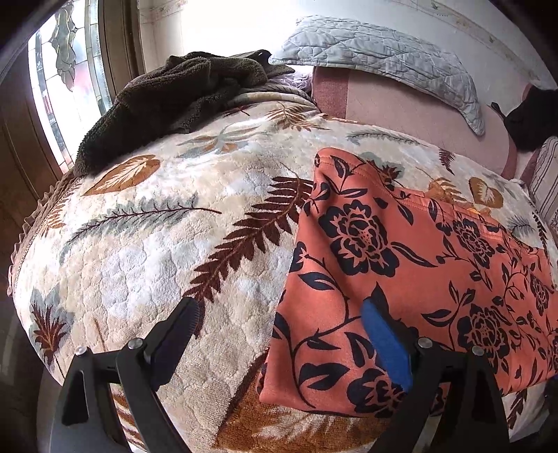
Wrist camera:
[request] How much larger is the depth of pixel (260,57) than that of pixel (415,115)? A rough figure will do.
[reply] 8 cm
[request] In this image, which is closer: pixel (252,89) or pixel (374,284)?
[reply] pixel (374,284)
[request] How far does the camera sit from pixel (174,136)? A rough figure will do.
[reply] 38 cm
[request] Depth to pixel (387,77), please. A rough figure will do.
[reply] 39 cm
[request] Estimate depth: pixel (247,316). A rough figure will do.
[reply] 15 cm
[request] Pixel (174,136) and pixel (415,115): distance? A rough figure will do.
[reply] 62 cm
